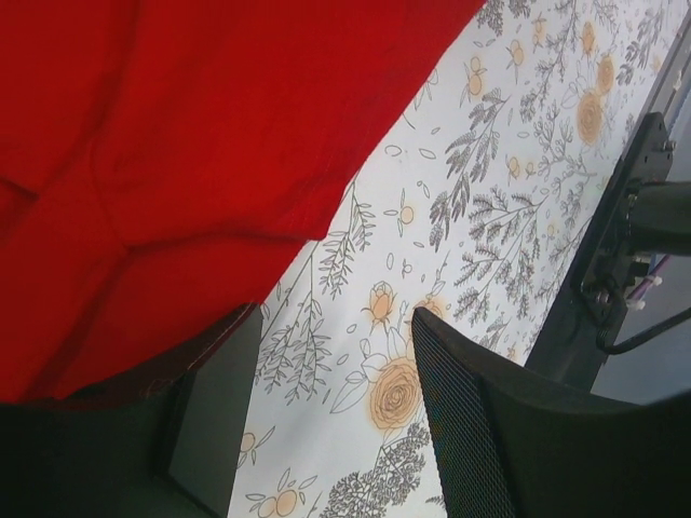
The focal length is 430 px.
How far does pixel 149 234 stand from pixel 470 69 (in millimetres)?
196

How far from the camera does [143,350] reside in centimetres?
13.7

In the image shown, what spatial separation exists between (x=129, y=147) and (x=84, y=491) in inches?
3.93

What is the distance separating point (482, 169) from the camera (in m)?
0.25

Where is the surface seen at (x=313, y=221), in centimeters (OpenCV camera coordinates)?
(-0.9, -1.5, 15.6)

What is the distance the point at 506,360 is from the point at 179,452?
7.1 cm

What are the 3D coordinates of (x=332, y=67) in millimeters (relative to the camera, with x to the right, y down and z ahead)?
(-2, -73, 157)

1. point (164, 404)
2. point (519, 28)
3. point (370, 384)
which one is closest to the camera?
point (164, 404)

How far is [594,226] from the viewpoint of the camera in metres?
0.35

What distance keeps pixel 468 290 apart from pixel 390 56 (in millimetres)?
144

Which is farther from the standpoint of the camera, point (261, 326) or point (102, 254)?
point (261, 326)

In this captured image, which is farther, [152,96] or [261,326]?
[261,326]

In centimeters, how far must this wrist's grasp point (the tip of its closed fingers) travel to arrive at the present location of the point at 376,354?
7.8

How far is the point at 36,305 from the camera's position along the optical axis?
0.389 feet

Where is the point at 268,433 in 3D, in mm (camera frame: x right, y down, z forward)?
(-30, 75, 186)

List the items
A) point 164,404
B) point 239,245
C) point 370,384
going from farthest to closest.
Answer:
point 370,384 → point 239,245 → point 164,404

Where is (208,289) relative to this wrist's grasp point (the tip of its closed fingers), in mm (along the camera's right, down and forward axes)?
(-44, -8, 0)

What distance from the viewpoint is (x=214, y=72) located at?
0.436ft

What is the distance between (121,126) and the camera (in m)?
0.12

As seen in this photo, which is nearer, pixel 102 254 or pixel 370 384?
pixel 102 254

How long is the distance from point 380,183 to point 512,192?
11.4 centimetres

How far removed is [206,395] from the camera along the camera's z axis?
9.2 centimetres

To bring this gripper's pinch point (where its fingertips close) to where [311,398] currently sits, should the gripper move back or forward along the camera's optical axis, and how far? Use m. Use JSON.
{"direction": "forward", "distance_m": 0.048}

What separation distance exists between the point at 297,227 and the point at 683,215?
1.099 ft

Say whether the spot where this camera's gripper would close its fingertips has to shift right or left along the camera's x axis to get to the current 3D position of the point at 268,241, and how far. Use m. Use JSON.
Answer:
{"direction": "left", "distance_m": 0.024}

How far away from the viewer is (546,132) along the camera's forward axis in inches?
11.37

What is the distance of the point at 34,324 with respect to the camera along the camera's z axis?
118 mm
